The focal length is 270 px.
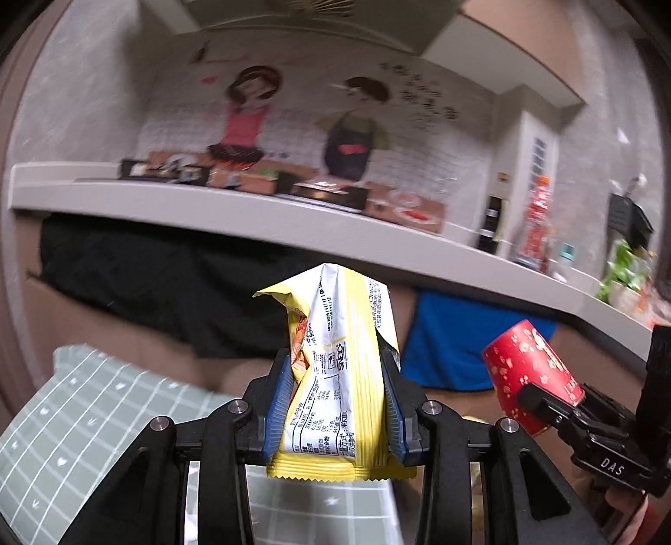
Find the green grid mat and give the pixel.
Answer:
(94, 408)

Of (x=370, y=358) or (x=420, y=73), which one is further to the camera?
(x=420, y=73)

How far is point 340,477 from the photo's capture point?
7.4cm

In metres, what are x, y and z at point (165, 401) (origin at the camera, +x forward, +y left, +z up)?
(0.339, 0.283, -0.210)

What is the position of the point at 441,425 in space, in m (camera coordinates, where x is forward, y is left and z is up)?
(0.066, -0.032, -0.046)

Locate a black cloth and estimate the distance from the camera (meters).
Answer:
(158, 279), 0.329 meters

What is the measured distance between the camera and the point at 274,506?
9.06 inches

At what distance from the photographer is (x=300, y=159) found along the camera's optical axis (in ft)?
2.783

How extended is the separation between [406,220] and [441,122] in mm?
416

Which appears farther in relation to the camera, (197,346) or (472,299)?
(472,299)

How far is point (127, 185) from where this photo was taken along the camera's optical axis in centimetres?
28.3

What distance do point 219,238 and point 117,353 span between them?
0.341 m

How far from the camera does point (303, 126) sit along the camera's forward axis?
0.816 metres

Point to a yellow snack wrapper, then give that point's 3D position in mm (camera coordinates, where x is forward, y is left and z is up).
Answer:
(339, 379), at (96, -1, -41)

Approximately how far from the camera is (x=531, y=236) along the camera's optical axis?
2.025 ft

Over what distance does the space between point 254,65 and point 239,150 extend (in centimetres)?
35.3

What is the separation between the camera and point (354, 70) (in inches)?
30.10

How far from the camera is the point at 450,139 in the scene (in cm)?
84.9

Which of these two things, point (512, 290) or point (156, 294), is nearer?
point (156, 294)

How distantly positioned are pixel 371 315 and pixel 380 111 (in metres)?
0.923
